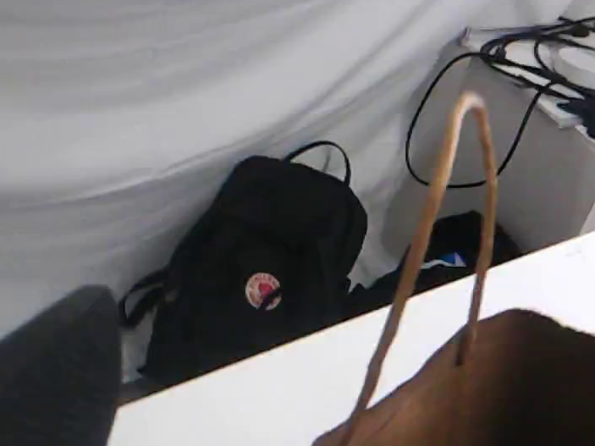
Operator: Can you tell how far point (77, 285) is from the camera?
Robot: That's 139 centimeters.
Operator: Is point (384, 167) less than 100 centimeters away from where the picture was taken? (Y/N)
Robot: N
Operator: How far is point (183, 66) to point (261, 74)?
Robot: The distance is about 15 centimeters.
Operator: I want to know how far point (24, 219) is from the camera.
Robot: Its depth is about 119 centimeters.
